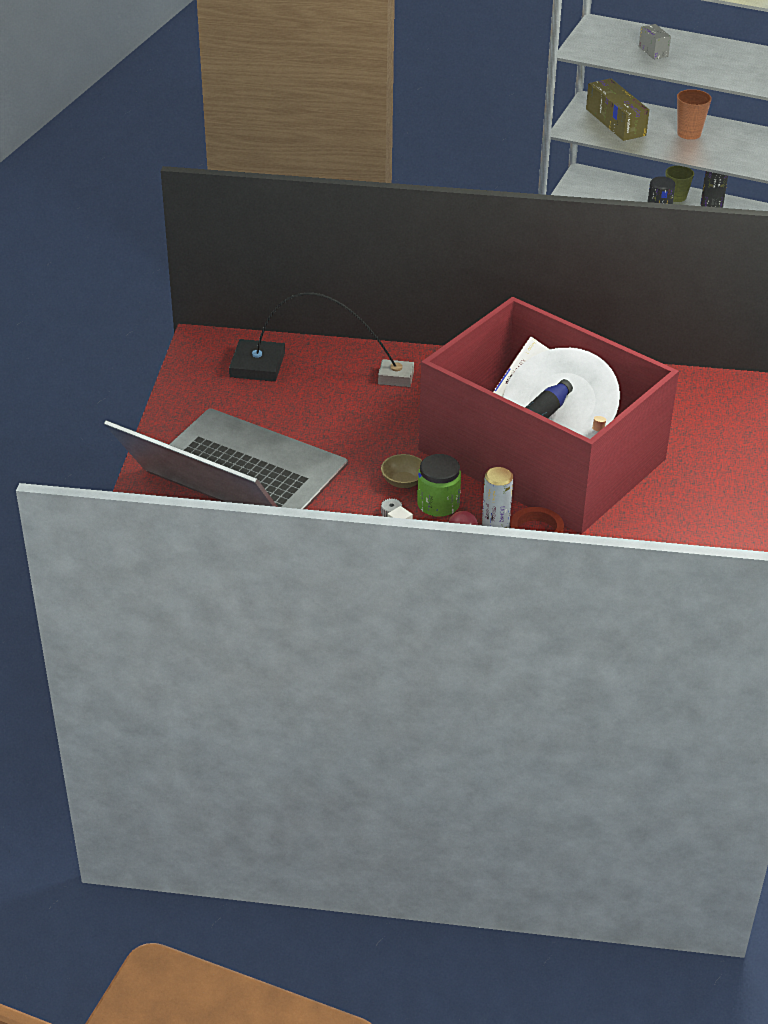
Could you estimate how far the jar at <439, 485> is from the camera?
Options: 3.3 m | 4.7 m
3.3 m

Could you estimate how far the spot at pixel <110, 467> is from the camera?
Options: 4.5 m | 6.4 m
4.5 m

Could you estimate how far the laptop at <242, 451> is from the camera?
Options: 3.4 m | 7.3 m
3.4 m

Could you estimate how far the can at <497, 497> is from the camera?
Options: 5.0 m | 3.2 m
3.2 m

Could you estimate how far the bowl at <401, 470> is from the camera?
Options: 3.4 m | 5.0 m
3.4 m

Could you estimate how far the spot at pixel <697, 394> is from the camera?
Options: 0.8 m | 3.6 m | 1.7 m | 0.4 m
3.6 m

